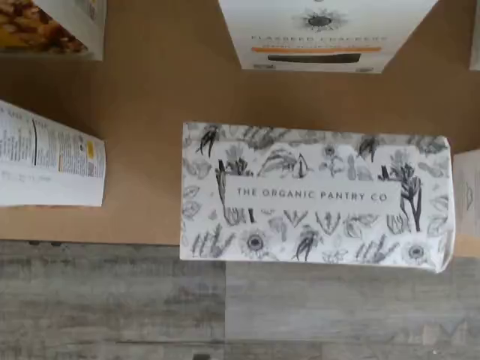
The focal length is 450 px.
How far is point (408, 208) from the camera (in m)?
0.195
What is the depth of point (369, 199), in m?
0.196
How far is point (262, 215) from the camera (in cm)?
20.3
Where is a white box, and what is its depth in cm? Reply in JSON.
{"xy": [302, 35], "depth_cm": 29.9}
